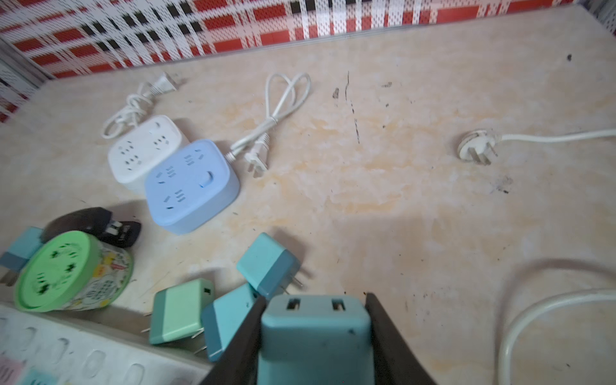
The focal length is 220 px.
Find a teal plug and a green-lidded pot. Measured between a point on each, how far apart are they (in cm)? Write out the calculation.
Teal plug: pixel (268, 265), depth ≈ 19.2 cm
Green-lidded pot: pixel (75, 274), depth ≈ 19.4 cm
Difference in the image plane ≈ 17.4 cm
Depth difference = 19.4 - 19.2 = 0.2 cm
Total distance = sqrt(difference in the image plane^2 + depth difference^2) = sqrt(17.4^2 + 0.2^2) = 17.4 cm
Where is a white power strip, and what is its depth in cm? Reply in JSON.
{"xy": [148, 145], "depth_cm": 30.0}
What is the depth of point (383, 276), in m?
0.197
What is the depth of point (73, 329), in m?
0.191
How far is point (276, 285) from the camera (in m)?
0.184
